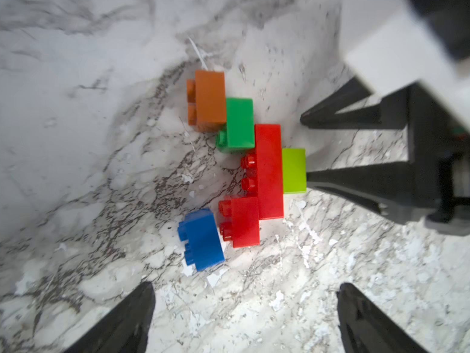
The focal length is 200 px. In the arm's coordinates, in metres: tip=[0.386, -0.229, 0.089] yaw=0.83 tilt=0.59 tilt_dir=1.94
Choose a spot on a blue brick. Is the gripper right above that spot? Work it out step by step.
Blue brick: pixel (198, 239)
Where the gripper would land: (227, 261)
Gap right in the picture ≈ -0.018 m
Gap up in the picture ≈ 0.014 m
Picture right, in the arm's axes = (cos(yaw), sin(yaw)) = (cos(0.83), sin(0.83)) = (0.675, 0.738)
Picture up, in the arm's axes = (-sin(yaw), cos(yaw)) = (-0.738, 0.675)
Move = gap right * picture right + gap up * picture up = -0.018 * (0.675, 0.738) + 0.014 * (-0.738, 0.675) = (-0.022, -0.004) m
Goal = tip + move = (0.386, -0.229) + (-0.022, -0.004) = (0.364, -0.233) m
Length of the move = sqrt((-0.022)^2 + (-0.004)^2) = 0.022 m
Lined up (within 0.02 m)? 0.022 >= 0.02, so no
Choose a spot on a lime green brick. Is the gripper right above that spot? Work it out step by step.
Lime green brick: pixel (289, 156)
Where the gripper would land: (227, 261)
Gap right in the picture ≈ 0.045 m
Gap up in the picture ≈ 0.066 m
Picture right, in the arm's axes = (cos(yaw), sin(yaw)) = (cos(0.83), sin(0.83)) = (0.675, 0.738)
Picture up, in the arm's axes = (-sin(yaw), cos(yaw)) = (-0.738, 0.675)
Move = gap right * picture right + gap up * picture up = 0.045 * (0.675, 0.738) + 0.066 * (-0.738, 0.675) = (-0.018, 0.078) m
Goal = tip + move = (0.386, -0.229) + (-0.018, 0.078) = (0.368, -0.151) m
Length of the move = sqrt((-0.018)^2 + 0.078^2) = 0.080 m
Lined up (within 0.02 m)? 0.080 >= 0.02, so no
